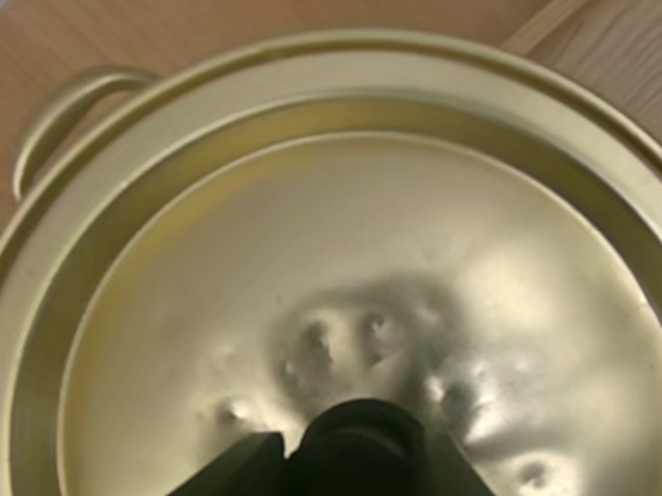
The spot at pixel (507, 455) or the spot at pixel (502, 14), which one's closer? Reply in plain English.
The spot at pixel (507, 455) is nearer.
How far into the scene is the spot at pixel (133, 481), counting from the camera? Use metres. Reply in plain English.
Roughly 0.155 m.
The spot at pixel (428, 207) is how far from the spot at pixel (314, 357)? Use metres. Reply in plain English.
Around 0.042 m.
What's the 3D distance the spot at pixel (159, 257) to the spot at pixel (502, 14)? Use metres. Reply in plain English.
About 0.178 m apart.
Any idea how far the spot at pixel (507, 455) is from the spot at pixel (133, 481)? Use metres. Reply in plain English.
They're about 0.084 m apart.
